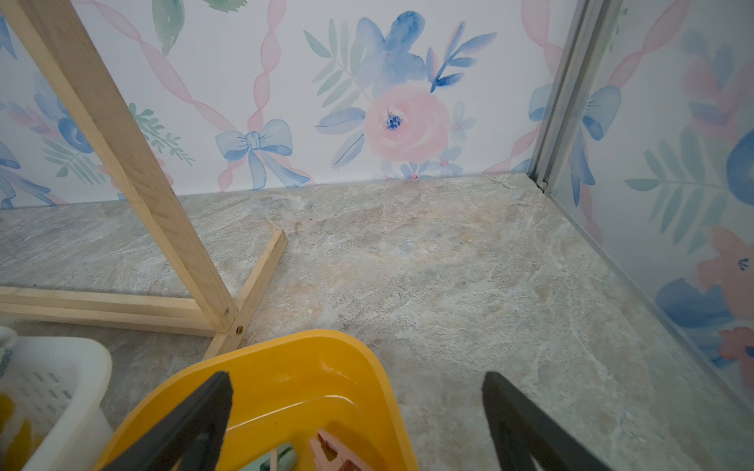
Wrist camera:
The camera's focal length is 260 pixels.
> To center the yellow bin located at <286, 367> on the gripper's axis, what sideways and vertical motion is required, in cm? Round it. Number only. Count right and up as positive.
(-6, -8)
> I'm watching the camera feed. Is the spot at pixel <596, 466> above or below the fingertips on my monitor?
below
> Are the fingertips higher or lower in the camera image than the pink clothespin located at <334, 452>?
higher
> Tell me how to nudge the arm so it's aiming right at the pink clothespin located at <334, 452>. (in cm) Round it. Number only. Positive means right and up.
(-2, -11)
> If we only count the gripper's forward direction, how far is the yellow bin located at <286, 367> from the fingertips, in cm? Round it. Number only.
7
